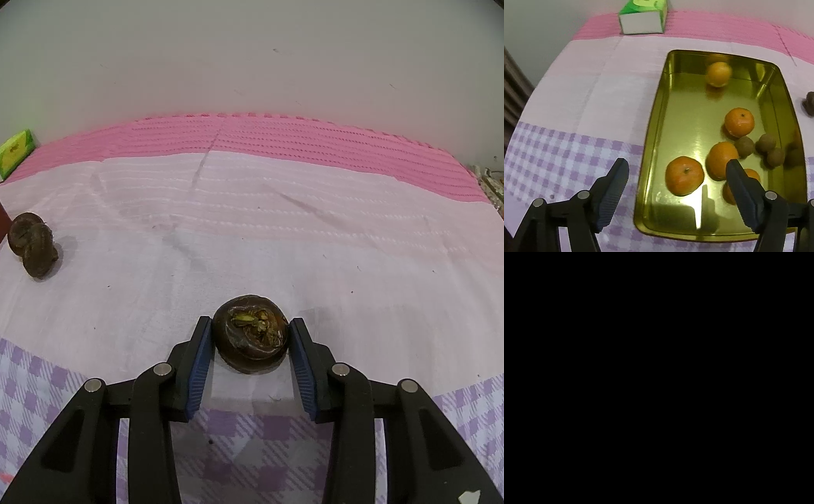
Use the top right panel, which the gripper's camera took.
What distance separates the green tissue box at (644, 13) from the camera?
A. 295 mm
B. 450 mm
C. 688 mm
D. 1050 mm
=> A
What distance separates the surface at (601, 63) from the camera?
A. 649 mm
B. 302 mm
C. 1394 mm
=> B
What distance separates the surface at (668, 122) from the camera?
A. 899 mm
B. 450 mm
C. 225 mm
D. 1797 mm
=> C
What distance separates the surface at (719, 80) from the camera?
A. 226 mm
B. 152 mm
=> A
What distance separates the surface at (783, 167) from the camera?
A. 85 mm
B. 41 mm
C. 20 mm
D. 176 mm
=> D
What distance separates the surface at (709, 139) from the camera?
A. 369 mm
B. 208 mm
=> B
